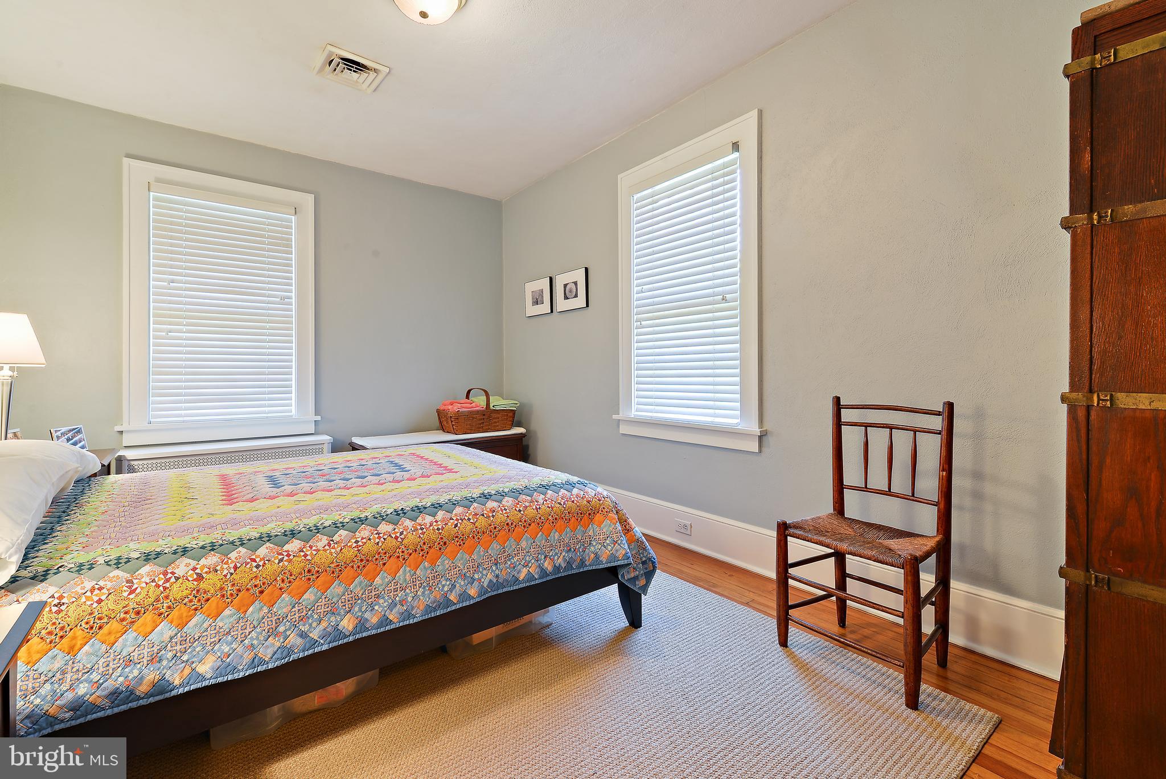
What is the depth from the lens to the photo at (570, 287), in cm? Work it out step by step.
Edge pixels: (571, 270), (571, 310)
True span across the view ≈ 28.1 cm
Span in pixels = 310 - 270 = 40 px
Focal length ≈ 490 px
Distance from the camera = focal length × true span / span in pixels = 490 × 28.1 / 40 = 344.2 cm
